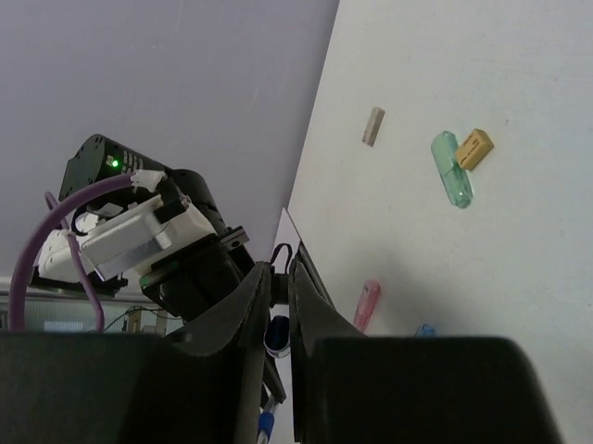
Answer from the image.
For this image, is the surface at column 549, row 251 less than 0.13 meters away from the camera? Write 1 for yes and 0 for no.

0

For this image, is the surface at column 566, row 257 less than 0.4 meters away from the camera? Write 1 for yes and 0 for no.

1

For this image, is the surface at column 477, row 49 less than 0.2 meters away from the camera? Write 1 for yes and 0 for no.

0

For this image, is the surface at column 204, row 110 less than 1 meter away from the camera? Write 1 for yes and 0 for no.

1

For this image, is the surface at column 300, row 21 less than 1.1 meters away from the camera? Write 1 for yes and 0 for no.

1

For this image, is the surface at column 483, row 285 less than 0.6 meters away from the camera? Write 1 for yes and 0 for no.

1

